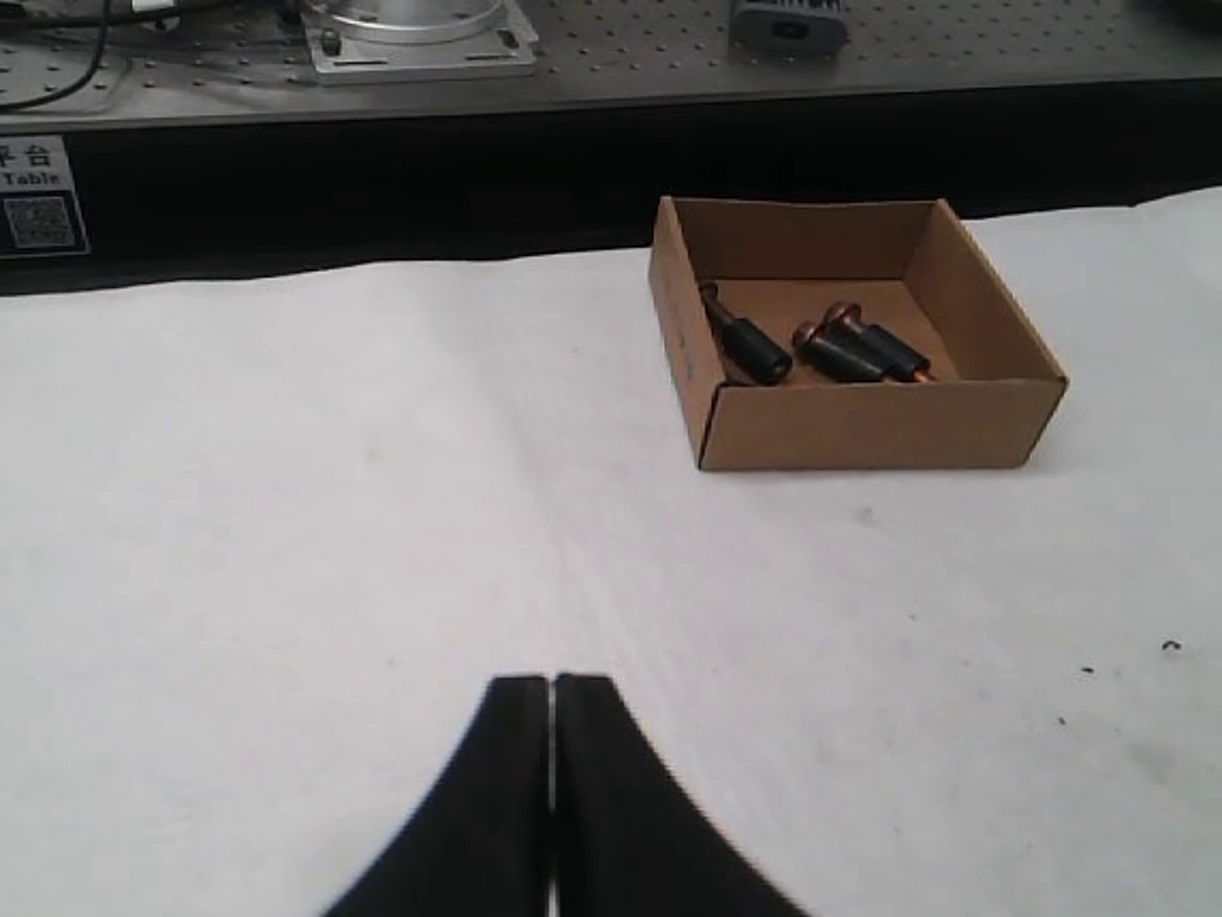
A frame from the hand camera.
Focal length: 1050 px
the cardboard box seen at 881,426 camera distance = 0.443 m
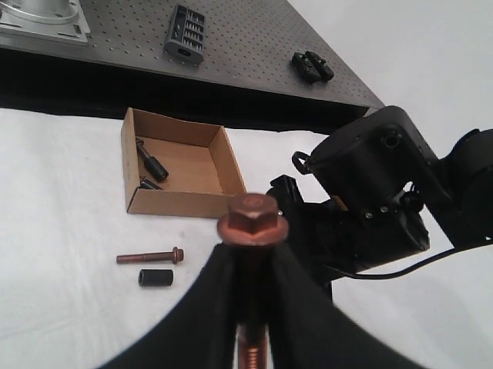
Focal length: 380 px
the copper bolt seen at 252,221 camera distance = 0.100 m
